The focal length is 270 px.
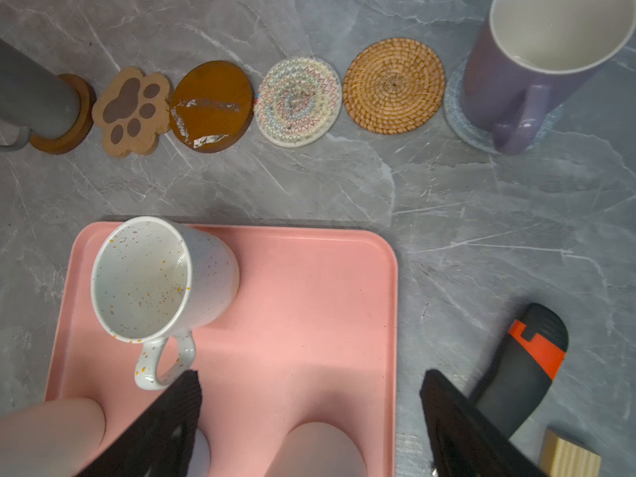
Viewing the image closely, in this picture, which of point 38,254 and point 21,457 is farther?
point 38,254

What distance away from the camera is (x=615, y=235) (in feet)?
0.772

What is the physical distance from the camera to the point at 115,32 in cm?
37.9

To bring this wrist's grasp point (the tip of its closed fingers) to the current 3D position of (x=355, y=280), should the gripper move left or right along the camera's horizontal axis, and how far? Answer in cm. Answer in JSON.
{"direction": "right", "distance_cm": 3.9}

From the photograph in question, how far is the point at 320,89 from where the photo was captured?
0.298m

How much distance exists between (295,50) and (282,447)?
390 mm

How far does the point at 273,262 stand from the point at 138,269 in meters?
0.126

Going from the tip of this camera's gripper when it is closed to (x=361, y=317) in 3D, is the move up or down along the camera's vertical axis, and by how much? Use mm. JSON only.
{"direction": "down", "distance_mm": 23}

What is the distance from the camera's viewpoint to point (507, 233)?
0.251 metres

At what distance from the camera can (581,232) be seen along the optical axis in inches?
9.45

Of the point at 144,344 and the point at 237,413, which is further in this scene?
the point at 237,413

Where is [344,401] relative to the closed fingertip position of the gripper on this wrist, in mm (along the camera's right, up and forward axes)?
(27, -94, 158)

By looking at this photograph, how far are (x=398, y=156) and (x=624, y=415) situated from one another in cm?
27.0

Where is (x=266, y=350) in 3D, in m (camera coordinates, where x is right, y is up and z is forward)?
(-0.053, -0.106, 0.273)

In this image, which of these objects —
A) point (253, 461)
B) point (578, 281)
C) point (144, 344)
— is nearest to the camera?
point (144, 344)

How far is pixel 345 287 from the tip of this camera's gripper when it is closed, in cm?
17.4

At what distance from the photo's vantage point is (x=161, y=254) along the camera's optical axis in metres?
0.269

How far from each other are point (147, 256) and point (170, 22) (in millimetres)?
320

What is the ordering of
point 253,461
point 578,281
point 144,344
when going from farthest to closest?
point 253,461
point 578,281
point 144,344

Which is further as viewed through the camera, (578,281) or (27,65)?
(27,65)

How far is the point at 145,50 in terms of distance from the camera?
14.30 inches

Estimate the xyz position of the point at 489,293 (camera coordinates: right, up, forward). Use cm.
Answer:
(15.6, -4.7, 24.7)

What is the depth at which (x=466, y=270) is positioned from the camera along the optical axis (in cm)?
25.2

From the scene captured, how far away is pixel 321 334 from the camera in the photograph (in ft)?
0.869

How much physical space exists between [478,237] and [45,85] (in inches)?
20.21

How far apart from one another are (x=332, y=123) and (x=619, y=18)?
0.714 ft

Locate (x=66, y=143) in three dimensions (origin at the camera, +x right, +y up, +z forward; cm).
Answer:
(-33.8, 11.9, 35.2)
